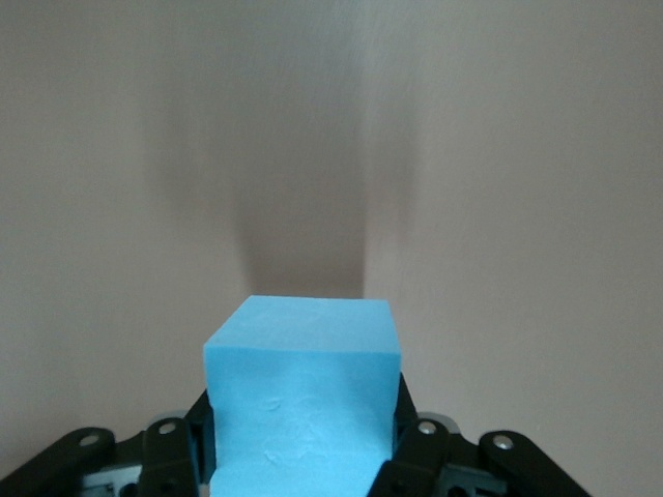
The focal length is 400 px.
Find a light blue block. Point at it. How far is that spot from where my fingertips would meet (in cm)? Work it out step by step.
Where the fingertips would meet: at (309, 404), depth ~ 16.4 cm
Light blue block: at (303, 372), depth ~ 12.1 cm
Ahead = object depth - fingertip depth = 12.1 - 16.4 = -4.3 cm
Right of the fingertips ~ 0.1 cm
Down from the fingertips ~ -2.6 cm
Distance = sqrt(ahead**2 + right**2 + down**2) = sqrt((-4.3)**2 + 0.1**2 + (-2.6)**2) = 5.0 cm
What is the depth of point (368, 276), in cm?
23.1
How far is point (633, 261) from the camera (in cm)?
22.8
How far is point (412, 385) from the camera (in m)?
0.243
